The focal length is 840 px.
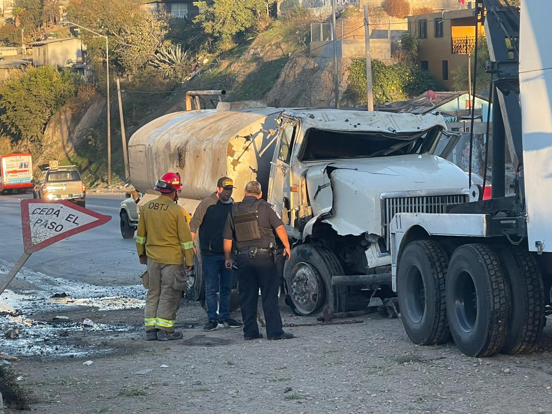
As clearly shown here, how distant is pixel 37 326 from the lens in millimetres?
10391

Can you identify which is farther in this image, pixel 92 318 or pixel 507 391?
pixel 92 318

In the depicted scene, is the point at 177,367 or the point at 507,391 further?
the point at 177,367

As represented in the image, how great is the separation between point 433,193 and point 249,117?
3.67m

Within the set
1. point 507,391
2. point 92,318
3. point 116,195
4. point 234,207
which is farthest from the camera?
point 116,195

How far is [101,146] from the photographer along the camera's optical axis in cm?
6259

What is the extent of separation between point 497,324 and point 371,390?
4.37ft

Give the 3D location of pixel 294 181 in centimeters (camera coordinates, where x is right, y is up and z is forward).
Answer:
(24, 33, 1094)

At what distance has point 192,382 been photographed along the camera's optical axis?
698 cm

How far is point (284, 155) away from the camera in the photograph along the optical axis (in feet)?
36.8

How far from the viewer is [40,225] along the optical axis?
775cm

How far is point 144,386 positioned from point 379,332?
10.3 ft

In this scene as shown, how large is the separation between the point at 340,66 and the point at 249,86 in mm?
10095

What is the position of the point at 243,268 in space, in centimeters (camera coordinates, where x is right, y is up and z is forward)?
(-35, -67, 912)

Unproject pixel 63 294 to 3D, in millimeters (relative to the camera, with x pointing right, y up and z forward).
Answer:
(-3308, -1364, 13078)

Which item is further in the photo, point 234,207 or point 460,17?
point 460,17

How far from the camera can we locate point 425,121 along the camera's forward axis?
11.4m

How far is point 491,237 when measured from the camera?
7.25m

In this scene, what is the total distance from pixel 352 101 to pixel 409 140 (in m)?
34.7

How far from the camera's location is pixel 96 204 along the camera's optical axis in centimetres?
3425

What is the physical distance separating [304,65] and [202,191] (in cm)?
3995

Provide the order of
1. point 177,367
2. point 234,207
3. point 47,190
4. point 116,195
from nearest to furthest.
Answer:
1. point 177,367
2. point 234,207
3. point 47,190
4. point 116,195

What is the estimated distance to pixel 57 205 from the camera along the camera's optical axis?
7805mm
